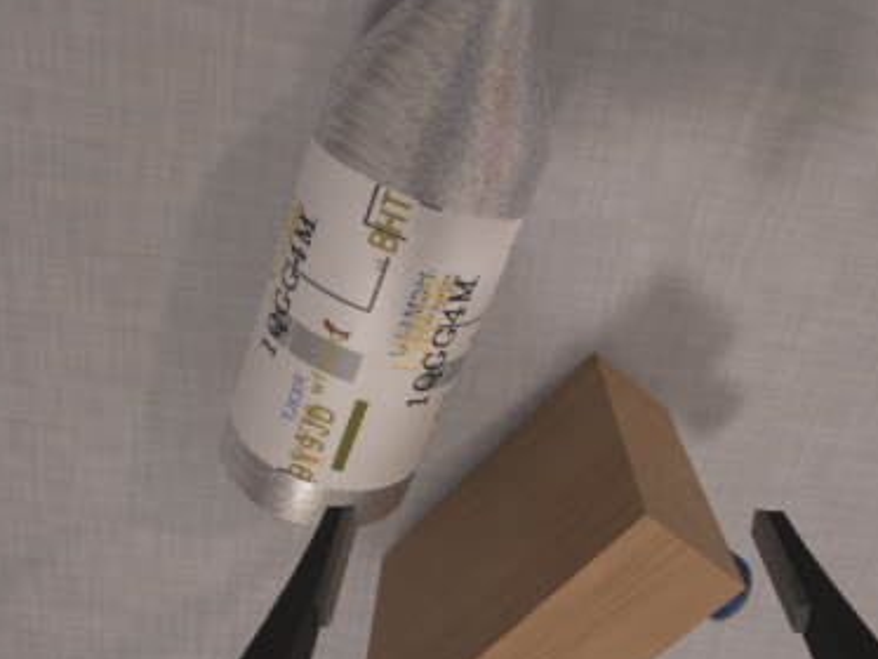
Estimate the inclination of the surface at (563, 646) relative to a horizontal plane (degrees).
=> 0°.
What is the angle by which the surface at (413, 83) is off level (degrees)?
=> 34°.
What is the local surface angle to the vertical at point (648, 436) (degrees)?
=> 0°.
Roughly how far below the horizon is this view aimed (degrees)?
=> 64°.
